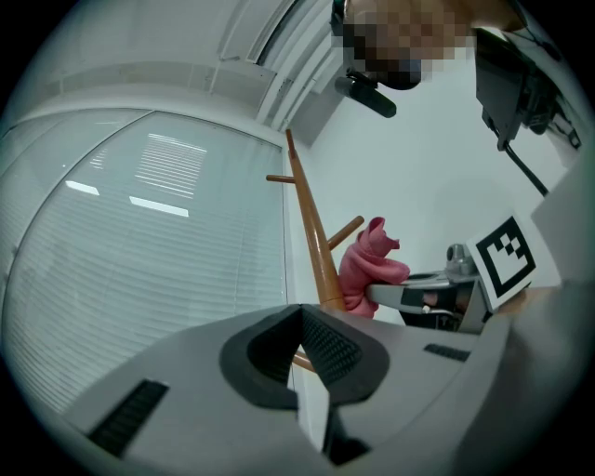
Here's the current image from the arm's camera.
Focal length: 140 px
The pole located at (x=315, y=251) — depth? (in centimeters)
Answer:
It's about 20.8 centimeters away.
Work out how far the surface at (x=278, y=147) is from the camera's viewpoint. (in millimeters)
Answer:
Around 951 millimeters.
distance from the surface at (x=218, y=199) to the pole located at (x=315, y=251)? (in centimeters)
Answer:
That's roughly 46.1 centimeters.
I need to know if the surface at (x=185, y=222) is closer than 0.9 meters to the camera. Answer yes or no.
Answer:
yes
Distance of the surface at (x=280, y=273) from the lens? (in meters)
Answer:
The surface at (x=280, y=273) sits about 0.456 meters away.
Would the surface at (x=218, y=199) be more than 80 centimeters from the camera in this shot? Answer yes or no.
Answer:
no
